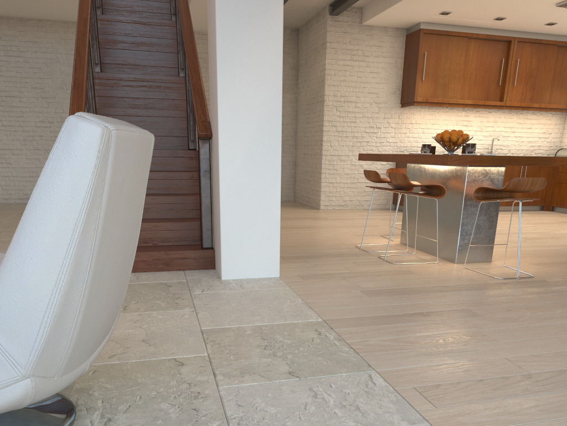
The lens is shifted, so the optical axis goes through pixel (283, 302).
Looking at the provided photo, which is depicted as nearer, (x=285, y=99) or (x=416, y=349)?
(x=416, y=349)

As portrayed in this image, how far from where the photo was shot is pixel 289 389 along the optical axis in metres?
1.95

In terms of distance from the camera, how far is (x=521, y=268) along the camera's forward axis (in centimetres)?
415

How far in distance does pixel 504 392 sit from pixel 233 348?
122 cm

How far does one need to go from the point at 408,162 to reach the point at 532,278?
4.59 ft

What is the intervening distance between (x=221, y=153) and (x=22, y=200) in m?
6.47

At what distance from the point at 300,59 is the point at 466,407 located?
27.2 feet

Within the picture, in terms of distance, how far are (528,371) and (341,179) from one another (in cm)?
636

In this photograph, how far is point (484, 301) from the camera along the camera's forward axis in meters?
3.18

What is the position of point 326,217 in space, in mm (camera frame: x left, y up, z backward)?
(-639, 1269, -7185)

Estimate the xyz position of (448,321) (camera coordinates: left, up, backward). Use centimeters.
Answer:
(-95, -11, -278)

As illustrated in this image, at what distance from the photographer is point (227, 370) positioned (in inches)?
83.2

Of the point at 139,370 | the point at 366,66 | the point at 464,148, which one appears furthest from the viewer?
the point at 366,66

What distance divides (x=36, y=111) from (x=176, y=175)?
17.1 ft

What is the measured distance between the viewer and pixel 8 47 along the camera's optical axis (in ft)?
25.1

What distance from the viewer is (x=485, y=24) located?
728cm

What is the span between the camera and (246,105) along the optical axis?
10.8 feet

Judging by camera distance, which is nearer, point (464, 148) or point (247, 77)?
point (247, 77)

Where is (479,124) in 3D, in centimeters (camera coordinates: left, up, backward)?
(-341, 311, -841)

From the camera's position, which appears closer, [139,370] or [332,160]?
[139,370]

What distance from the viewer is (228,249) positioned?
3.55 meters

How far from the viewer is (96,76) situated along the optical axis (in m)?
5.04

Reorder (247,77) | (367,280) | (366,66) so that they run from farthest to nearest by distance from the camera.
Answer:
(366,66), (367,280), (247,77)
